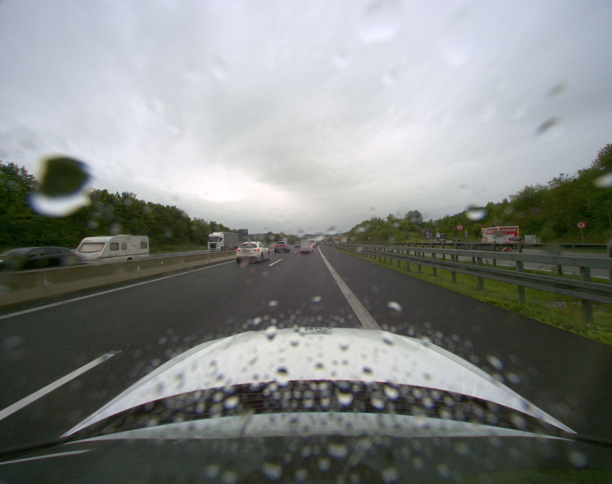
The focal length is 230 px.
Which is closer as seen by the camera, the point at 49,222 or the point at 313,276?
the point at 313,276

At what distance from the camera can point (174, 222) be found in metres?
65.6

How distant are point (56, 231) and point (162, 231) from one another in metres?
24.9

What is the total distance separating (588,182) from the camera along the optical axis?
28.3m

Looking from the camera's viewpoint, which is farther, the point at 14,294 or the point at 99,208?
the point at 99,208

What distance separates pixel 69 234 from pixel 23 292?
127 feet

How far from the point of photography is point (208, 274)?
11.2 metres

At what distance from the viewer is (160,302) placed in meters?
6.04

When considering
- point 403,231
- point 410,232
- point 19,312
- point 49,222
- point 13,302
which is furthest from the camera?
point 403,231

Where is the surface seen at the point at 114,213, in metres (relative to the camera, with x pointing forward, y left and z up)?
(45.24, 38.61, 5.27)

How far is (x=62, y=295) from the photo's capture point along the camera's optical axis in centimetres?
693

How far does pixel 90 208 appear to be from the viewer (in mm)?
38119

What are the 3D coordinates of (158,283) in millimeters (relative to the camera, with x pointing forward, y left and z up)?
(8965, 5928, -1637)

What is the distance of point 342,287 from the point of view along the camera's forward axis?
7.67m

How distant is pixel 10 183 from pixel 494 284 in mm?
48175

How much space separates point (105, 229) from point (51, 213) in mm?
6800

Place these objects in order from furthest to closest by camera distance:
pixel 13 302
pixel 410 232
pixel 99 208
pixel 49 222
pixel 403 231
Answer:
pixel 403 231 > pixel 410 232 > pixel 99 208 > pixel 49 222 > pixel 13 302

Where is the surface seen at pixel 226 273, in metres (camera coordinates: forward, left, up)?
(11.62, 4.23, -1.62)

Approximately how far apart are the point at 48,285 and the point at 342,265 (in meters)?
12.6

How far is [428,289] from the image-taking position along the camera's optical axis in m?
7.10

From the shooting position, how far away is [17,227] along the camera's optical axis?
90.3 ft

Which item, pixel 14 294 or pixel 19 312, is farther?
pixel 14 294

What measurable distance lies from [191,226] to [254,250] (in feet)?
221
